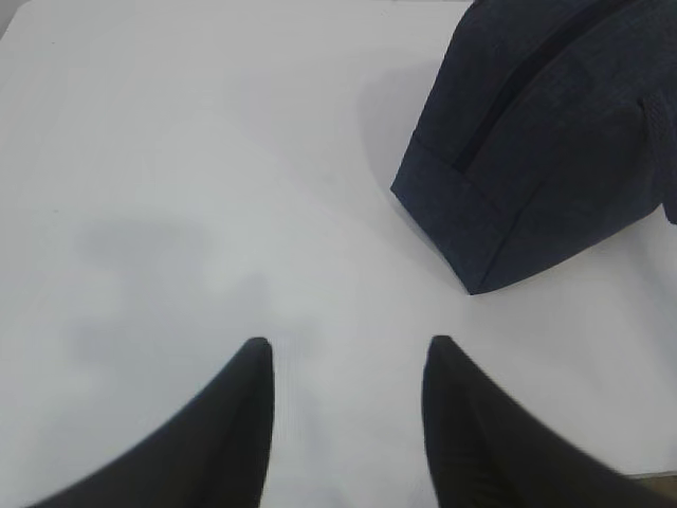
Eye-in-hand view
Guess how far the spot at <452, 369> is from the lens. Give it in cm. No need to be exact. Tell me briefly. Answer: The depth of the spot at <452, 369> is 10 cm.
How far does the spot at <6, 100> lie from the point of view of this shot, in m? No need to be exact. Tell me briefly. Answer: The spot at <6, 100> has a depth from the camera of 0.50 m.
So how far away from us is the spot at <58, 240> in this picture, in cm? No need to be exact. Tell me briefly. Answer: Measured from the camera, the spot at <58, 240> is 40 cm away.
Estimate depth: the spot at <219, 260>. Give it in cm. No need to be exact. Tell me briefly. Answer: In camera coordinates, the spot at <219, 260> has a depth of 39 cm.
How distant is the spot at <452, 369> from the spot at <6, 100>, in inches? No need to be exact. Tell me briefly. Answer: The distance from the spot at <6, 100> to the spot at <452, 369> is 22 in.
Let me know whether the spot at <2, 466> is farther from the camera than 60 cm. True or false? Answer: False.
